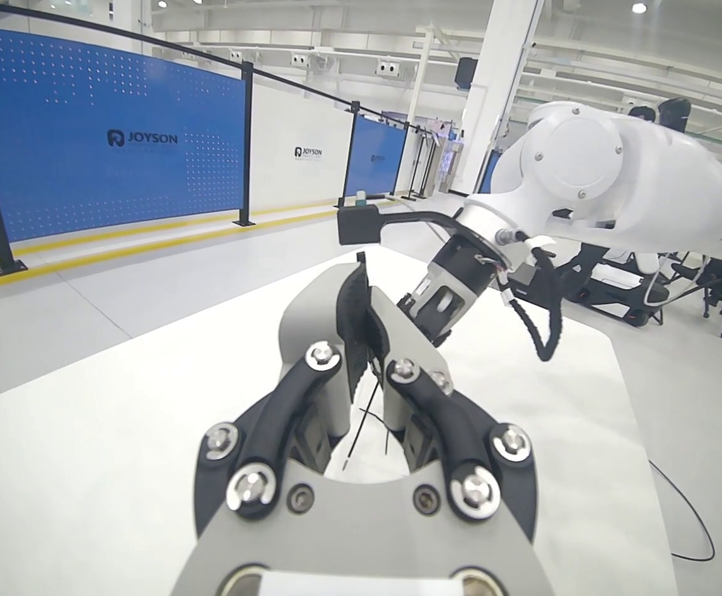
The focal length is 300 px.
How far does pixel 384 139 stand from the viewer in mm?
3827

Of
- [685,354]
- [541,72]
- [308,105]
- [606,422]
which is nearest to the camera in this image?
[606,422]

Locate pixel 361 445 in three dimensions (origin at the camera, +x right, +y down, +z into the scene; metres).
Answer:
(0.000, 0.145, 0.299)

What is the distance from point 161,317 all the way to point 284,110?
1981 mm

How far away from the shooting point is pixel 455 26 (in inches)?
171.44

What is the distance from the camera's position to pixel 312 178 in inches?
120.68

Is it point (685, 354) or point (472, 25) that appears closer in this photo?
point (685, 354)

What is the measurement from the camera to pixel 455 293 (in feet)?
0.836

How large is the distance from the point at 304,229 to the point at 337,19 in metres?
4.352

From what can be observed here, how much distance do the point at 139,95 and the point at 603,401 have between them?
225.8cm

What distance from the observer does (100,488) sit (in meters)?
0.221

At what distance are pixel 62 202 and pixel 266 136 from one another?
1462 mm

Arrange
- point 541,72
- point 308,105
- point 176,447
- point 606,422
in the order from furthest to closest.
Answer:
point 541,72 → point 308,105 → point 606,422 → point 176,447

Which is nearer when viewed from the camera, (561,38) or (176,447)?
(176,447)

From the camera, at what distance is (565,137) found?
211 mm

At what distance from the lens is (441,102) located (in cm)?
469.7

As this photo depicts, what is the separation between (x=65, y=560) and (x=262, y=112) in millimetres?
2690

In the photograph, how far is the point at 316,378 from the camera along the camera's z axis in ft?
0.272

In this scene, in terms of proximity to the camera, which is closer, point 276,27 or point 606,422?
point 606,422

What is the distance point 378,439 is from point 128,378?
271mm

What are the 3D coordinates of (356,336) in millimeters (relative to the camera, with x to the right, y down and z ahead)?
(-1, 14, 109)

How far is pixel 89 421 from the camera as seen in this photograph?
0.265m

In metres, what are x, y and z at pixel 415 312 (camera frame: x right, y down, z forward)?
(0.048, 0.012, 0.263)
